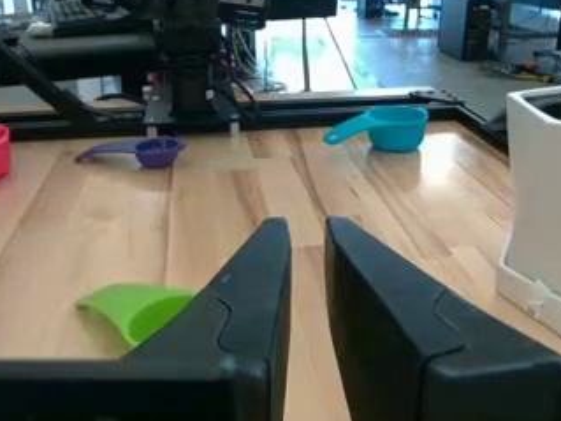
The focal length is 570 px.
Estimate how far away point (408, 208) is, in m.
0.543
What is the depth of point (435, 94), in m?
0.849
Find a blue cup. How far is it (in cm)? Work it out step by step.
Location: (393, 125)
Edges: (333, 129), (424, 129)
Span in pixels = 424 − 333 = 91 px
Actual span ≈ 10.9 cm
Distance = focal length × actual span ÷ span in pixels = 570 × 10.9 ÷ 91 = 68.3 cm
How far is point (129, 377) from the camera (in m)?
0.035
